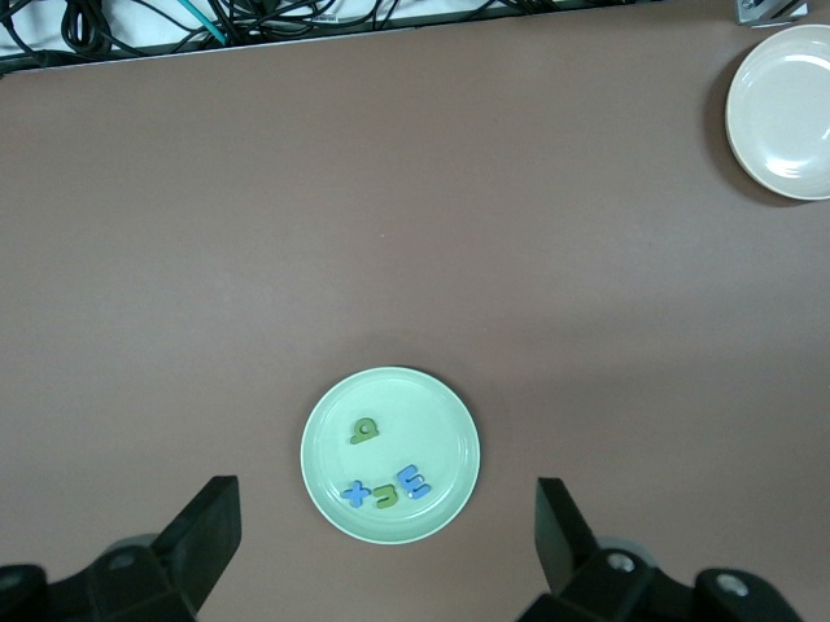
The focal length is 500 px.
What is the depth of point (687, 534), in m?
0.595
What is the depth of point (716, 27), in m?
0.595
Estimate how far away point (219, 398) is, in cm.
58.4
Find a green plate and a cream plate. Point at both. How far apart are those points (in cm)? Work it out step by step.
Green plate: at (428, 415), depth ≈ 58.3 cm
Cream plate: at (782, 110), depth ≈ 59.0 cm
Difference in the image plane ≈ 55.2 cm
Depth difference = 59.0 - 58.3 = 0.7 cm
Total distance = √(difference in the image plane² + depth difference²) = √(55.2² + 0.7²) = 55.2 cm
